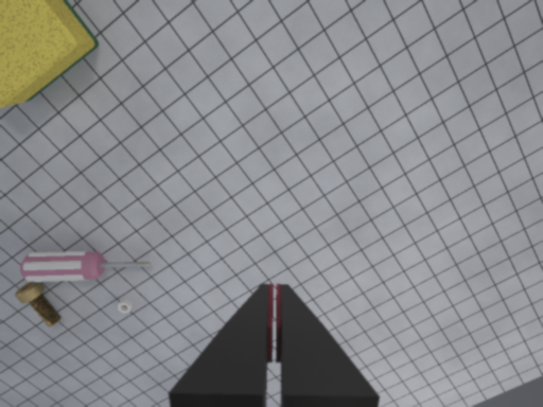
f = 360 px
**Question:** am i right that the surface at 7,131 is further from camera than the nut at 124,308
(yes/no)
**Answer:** no

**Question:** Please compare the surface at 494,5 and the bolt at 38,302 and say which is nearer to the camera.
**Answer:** surface at 494,5

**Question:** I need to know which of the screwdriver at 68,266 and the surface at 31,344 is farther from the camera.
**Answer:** surface at 31,344

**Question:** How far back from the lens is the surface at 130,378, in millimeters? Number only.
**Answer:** 343

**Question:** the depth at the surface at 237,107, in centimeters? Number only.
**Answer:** 24.4

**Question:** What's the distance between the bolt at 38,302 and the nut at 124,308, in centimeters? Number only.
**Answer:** 6.4

